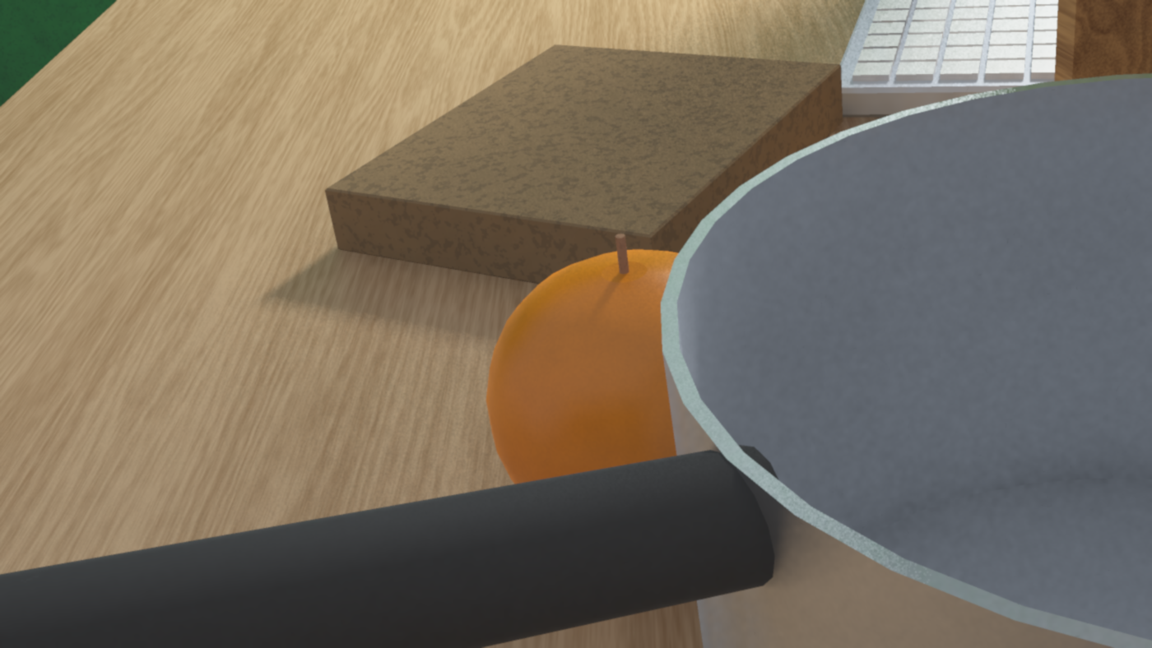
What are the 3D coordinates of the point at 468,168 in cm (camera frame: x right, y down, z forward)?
(-4.3, -6.2, 55.6)

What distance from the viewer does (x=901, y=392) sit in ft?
1.15

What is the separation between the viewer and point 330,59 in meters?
0.80

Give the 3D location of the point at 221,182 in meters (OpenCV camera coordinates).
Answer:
(-0.165, -0.066, 0.651)

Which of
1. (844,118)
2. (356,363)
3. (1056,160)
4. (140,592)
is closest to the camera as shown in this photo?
(140,592)

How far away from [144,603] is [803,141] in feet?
1.48

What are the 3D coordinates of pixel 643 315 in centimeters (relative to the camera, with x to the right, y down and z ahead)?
(1.7, -0.2, 34.2)

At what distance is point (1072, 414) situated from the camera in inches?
14.38

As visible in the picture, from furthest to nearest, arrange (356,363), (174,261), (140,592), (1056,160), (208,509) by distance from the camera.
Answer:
(174,261)
(356,363)
(208,509)
(1056,160)
(140,592)

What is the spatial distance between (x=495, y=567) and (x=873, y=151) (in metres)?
0.17

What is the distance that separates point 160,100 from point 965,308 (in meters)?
0.55

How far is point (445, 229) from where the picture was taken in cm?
53.3

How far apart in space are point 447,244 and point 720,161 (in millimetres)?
109

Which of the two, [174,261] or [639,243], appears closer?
[639,243]

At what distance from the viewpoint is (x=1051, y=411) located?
0.36 meters

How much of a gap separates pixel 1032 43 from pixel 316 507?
409 mm

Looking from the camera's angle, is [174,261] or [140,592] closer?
[140,592]

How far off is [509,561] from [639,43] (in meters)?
0.59

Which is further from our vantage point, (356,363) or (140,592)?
(356,363)

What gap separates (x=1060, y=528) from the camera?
1.175 feet

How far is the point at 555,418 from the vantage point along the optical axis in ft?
1.12

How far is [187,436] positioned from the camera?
458mm

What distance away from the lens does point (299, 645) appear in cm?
18.1
